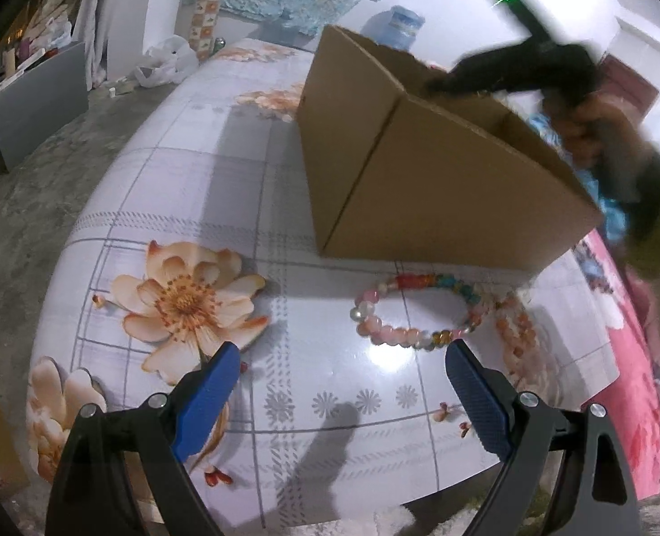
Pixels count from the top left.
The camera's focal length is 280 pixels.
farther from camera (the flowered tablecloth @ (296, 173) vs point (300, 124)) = point (300, 124)
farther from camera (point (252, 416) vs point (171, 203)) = point (171, 203)
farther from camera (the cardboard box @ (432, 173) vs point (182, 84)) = point (182, 84)
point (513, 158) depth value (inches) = 4.6
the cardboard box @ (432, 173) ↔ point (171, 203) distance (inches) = 6.4
